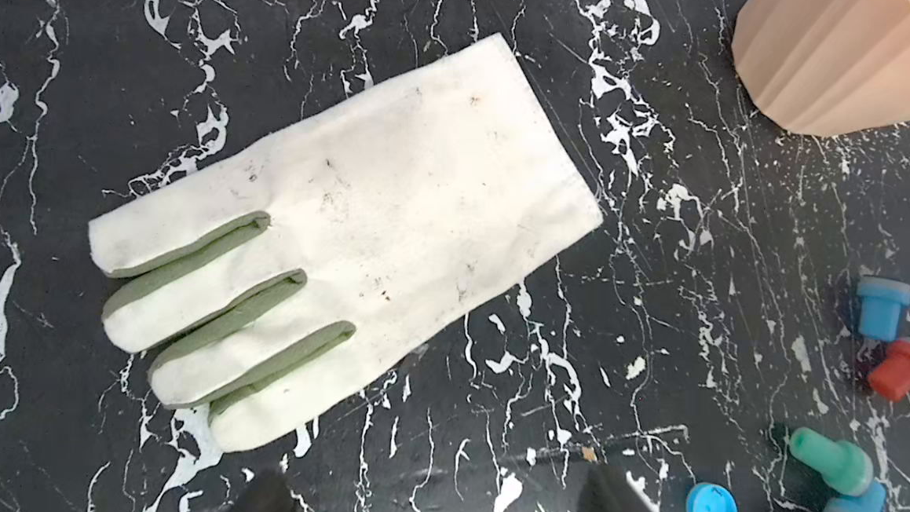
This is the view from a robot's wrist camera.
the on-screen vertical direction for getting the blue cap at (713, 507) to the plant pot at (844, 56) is up
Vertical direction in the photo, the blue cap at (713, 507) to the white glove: up.
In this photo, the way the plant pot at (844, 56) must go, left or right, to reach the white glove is left.
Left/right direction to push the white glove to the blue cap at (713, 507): right.
